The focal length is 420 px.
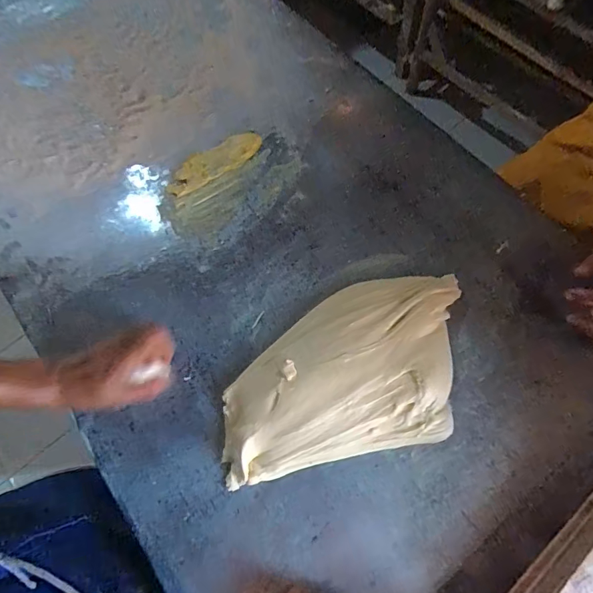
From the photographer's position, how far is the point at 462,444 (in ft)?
1.477

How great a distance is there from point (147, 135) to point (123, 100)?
0.134m

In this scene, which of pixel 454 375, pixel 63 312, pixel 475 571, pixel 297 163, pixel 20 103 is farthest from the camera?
pixel 20 103

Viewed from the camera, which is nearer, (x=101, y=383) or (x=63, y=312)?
(x=101, y=383)

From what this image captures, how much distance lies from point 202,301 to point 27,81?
62.3cm

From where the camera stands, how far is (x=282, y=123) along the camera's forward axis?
2.087 ft

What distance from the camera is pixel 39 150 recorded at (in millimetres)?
672

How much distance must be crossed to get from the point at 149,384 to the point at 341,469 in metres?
0.229

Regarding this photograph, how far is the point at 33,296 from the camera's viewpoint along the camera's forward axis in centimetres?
55.6

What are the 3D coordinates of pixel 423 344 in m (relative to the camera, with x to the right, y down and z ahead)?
(0.143, 0.055, 0.475)

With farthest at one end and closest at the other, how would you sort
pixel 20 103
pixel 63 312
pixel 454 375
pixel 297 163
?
pixel 20 103 > pixel 297 163 > pixel 63 312 > pixel 454 375

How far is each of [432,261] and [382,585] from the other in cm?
35.8

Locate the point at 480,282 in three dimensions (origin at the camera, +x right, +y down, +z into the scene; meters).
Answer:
(0.233, -0.018, 0.532)

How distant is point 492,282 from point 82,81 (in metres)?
0.735

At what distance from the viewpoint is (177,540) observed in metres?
0.427

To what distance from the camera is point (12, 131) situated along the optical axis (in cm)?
70.9

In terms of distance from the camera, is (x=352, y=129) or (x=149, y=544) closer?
(x=149, y=544)

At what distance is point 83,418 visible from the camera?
0.467 metres

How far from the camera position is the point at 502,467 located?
1.451 feet

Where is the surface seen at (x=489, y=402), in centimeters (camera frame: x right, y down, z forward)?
(21.6, 11.9, 47.2)

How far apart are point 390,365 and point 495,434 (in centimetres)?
13.5

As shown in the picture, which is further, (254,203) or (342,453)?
(254,203)

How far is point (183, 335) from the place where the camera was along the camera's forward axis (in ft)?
1.670
